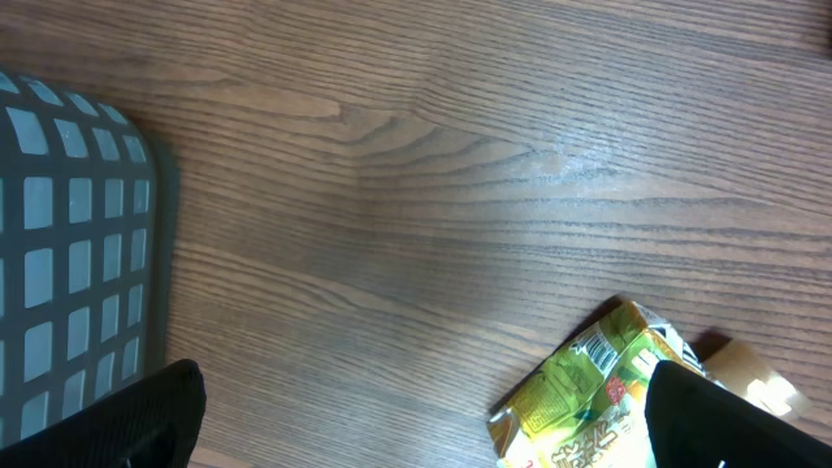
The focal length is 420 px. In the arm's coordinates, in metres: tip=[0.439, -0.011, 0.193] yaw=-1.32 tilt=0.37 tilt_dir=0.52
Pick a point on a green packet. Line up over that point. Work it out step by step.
Green packet: at (567, 424)
Where the gripper would land: (445, 254)
Error right in the picture ≈ 0.078 m
Error up in the picture ≈ -0.097 m
Picture right, in the arm's axes = (cos(yaw), sin(yaw)) = (cos(-1.32), sin(-1.32)) = (0.248, -0.969)
Picture up, in the arm's axes = (-sin(yaw), cos(yaw)) = (0.969, 0.248)
Move = error right · picture right + error up · picture up = 0.078 · (0.248, -0.969) + (-0.097) · (0.969, 0.248) = (-0.075, -0.100) m
Goal = tip + move = (0.439, -0.011) + (-0.075, -0.100) = (0.364, -0.111) m
Length of the move = √((-0.075)² + (-0.100)²) = 0.125 m
Lined up to begin with (within 0.02 m)? 0.125 ≥ 0.02, so no
